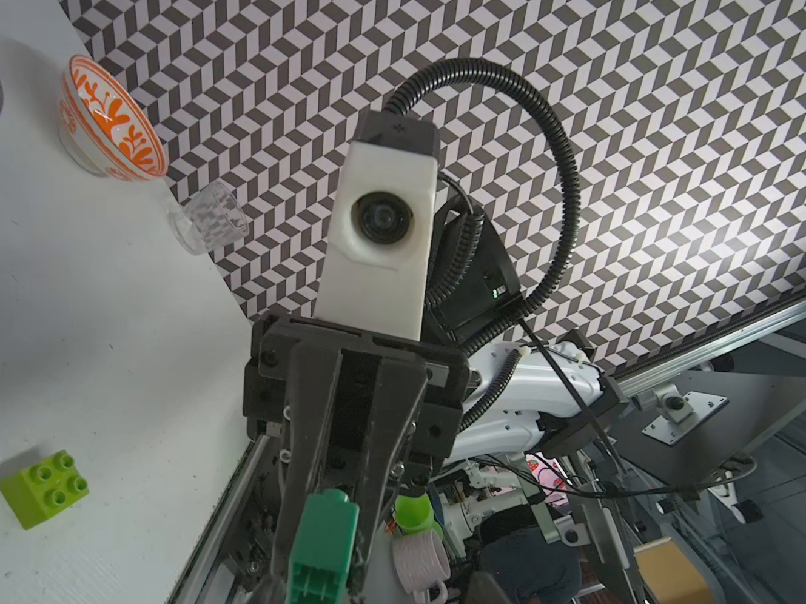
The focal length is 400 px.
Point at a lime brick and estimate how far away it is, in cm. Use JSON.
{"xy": [43, 489], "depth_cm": 24.6}
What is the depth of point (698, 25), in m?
0.539
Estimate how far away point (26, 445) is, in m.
0.266
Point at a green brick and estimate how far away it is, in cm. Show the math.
Position in the image: (322, 556)
Endpoints: (292, 546), (351, 559)
Apparent size = √((351 − 292)² + (559 − 546)²) = 60 px
Physical size ≈ 1.7 cm
Distance from the camera = focal length × physical size ÷ apparent size = 400 × 1.7 ÷ 60 = 11.3 cm
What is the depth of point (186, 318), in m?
0.502
